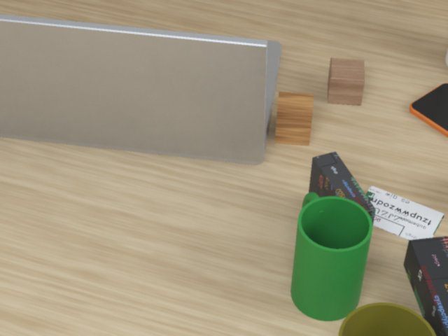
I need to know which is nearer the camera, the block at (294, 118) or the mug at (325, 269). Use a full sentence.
Measured from the camera, the closer of the block at (294, 118) and the mug at (325, 269) is the mug.
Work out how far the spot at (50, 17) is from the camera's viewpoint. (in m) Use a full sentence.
The spot at (50, 17) has a depth from the camera of 1.265 m.
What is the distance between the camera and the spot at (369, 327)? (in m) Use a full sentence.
The distance from the camera to the spot at (369, 327) is 0.844 m.
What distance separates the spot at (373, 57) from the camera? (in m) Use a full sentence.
The spot at (373, 57) sits 1.213 m from the camera.
